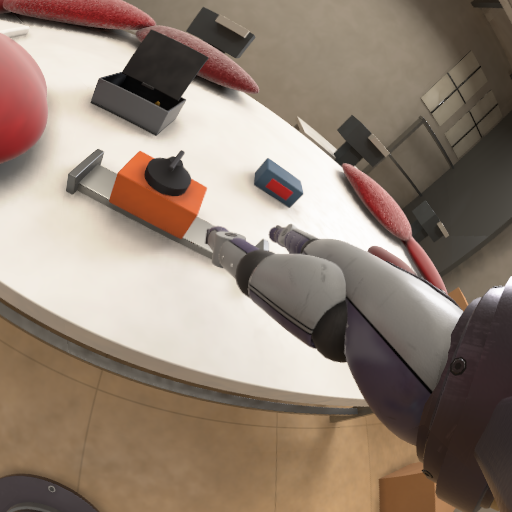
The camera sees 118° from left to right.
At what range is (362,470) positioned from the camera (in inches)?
46.04

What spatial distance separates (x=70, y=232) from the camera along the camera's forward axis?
20.9cm

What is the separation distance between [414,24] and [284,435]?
16.742ft

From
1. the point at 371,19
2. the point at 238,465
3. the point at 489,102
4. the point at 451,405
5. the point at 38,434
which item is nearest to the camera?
the point at 451,405

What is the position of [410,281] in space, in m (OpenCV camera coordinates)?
(0.048, 0.008, 0.067)

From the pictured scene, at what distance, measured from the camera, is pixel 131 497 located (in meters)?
0.530

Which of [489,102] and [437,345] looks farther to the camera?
[489,102]

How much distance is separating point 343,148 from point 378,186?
1.343 metres

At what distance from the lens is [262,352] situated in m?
0.279

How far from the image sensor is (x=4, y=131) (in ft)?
0.436

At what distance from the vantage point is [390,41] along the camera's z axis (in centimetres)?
236.0

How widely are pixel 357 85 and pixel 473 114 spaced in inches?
98.31

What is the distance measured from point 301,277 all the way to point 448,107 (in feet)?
16.752

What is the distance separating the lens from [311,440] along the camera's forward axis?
3.768ft

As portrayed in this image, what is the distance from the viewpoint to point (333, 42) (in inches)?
100.21

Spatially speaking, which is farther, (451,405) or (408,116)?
(408,116)

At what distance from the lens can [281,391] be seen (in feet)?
0.871

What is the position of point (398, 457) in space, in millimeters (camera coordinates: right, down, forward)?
(1248, 1765, 1419)

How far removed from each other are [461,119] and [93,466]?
598.5 cm

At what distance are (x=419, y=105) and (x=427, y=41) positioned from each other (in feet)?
3.880

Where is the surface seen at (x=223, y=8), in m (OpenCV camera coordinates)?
(-0.454, -3.459, 2.234)

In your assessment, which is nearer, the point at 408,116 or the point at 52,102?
the point at 52,102

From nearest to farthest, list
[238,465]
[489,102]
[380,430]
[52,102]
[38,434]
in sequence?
1. [52,102]
2. [38,434]
3. [238,465]
4. [380,430]
5. [489,102]
